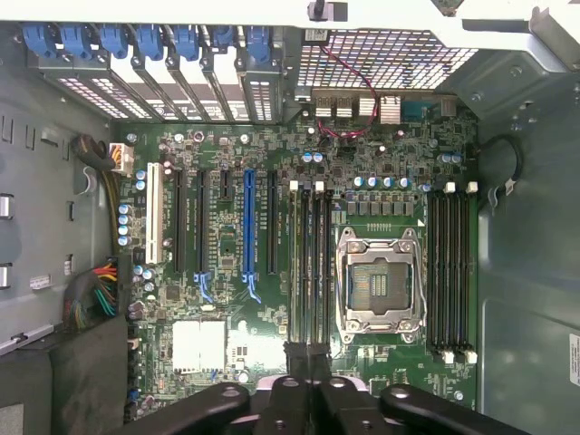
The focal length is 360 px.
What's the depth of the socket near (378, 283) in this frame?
Somewhere near 31.8 cm.
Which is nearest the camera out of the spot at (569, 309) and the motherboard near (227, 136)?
The spot at (569, 309) is nearer.
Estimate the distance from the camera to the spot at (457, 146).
It's roughly 32.5 cm from the lens.
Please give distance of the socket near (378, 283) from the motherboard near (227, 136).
I'd say 18.8 cm.
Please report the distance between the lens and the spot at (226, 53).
Around 21.1 cm.
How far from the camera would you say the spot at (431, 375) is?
Roughly 32.0 cm from the viewpoint.
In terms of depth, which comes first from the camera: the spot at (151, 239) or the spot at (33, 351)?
The spot at (33, 351) is in front.
